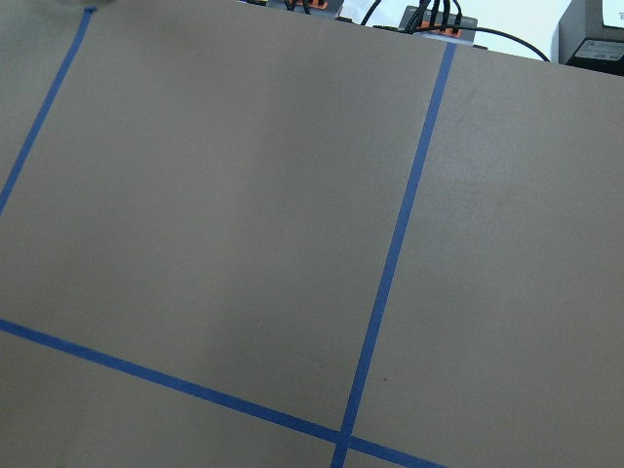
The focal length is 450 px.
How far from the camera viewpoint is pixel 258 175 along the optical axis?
17.64 inches

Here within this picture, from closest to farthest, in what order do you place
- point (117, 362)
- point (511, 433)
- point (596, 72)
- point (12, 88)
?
1. point (511, 433)
2. point (117, 362)
3. point (596, 72)
4. point (12, 88)

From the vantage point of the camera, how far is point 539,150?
1.421ft

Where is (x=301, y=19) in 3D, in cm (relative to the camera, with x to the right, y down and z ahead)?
(-1.1, -23.1, 49.0)

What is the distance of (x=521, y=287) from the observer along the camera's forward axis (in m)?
0.402

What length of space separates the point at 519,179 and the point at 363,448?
0.928 ft

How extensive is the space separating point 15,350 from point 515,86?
55.0cm

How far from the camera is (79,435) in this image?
1.310ft

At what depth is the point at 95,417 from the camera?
1.319 ft

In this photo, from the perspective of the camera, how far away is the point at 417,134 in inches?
17.57

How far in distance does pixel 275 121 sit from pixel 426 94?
0.512ft

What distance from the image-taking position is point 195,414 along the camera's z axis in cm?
39.6

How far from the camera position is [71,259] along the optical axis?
1.447 ft

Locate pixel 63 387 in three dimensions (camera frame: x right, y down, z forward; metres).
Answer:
(-0.227, 0.142, 0.411)

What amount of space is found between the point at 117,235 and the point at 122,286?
51 mm

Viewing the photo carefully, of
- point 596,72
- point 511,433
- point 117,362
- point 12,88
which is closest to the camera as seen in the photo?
point 511,433

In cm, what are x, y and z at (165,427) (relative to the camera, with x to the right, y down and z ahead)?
(-12.9, 17.2, 39.5)

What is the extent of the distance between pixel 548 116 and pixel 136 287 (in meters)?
0.432

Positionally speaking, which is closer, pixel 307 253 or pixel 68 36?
pixel 307 253

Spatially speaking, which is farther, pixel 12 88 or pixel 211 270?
pixel 12 88

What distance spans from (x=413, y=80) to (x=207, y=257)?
0.274 metres

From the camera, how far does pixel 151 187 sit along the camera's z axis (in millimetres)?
454

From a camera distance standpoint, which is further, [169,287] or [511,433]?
[169,287]
